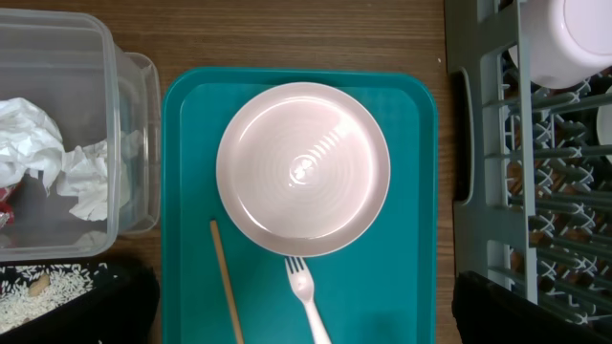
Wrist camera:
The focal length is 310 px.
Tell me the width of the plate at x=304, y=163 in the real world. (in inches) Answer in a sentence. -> The plate at x=304, y=163 measures 7.4 inches across.
